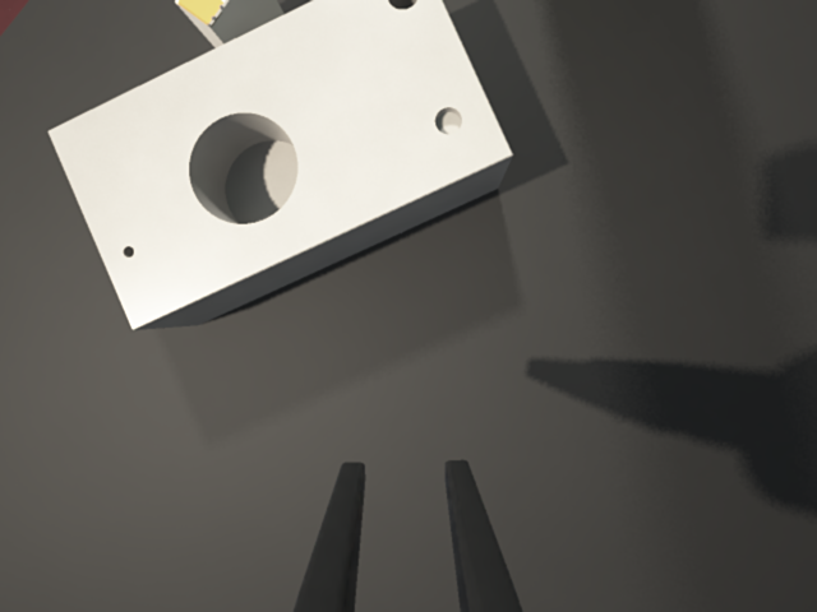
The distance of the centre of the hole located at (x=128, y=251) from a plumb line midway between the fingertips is 14.6 cm.
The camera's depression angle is 86 degrees.
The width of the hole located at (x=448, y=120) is 1.1 cm.
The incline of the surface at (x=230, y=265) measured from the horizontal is 0 degrees.
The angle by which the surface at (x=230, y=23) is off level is 90 degrees.
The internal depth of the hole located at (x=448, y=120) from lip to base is 0.5 cm.
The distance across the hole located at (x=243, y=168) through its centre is 4.8 cm.
